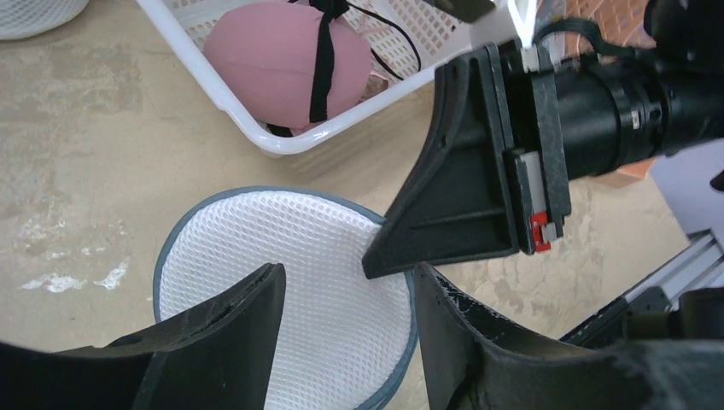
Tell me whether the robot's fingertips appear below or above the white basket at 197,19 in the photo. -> Below.
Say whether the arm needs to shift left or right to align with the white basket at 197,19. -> Left.
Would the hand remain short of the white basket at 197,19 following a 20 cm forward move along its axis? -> Yes.
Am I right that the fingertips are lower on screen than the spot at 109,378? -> No.
